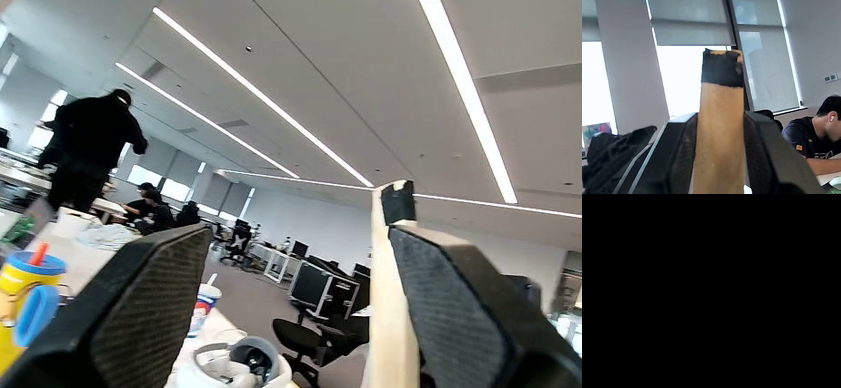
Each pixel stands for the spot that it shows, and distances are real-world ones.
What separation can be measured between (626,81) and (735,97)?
1.644m

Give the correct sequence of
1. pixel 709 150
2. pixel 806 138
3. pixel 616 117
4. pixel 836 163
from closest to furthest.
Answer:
1. pixel 709 150
2. pixel 836 163
3. pixel 806 138
4. pixel 616 117

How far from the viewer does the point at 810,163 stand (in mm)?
786

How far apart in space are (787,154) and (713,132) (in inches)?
1.62

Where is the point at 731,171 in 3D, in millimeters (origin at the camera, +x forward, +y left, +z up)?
(85, -11, -43)

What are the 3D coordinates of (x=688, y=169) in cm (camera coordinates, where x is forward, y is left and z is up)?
(7.3, 1.1, -3.5)

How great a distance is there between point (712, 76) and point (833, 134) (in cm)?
113.6

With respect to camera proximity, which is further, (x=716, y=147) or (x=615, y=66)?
(x=615, y=66)

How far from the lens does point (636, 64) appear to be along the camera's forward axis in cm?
156.0

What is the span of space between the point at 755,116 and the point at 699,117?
32mm

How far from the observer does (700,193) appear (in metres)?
0.083

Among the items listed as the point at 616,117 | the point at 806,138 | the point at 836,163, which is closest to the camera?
the point at 836,163

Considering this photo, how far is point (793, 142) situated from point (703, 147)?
98.9 centimetres

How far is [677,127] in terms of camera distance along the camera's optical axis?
0.229ft

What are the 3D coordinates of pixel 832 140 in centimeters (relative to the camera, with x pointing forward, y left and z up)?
(95.9, -78.2, -28.3)

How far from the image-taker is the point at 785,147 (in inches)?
2.43

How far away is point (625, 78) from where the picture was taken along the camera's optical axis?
1513mm

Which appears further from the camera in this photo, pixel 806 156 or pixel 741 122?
pixel 806 156

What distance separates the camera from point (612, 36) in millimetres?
1507

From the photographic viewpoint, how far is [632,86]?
1522 mm

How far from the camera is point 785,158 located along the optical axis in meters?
0.058

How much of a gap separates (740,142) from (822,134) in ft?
3.731

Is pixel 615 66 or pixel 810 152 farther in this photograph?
pixel 615 66
